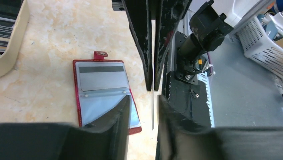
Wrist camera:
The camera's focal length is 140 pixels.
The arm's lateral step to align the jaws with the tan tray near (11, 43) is 191 mm to the left.
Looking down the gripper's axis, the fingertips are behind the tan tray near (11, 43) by 92 mm.
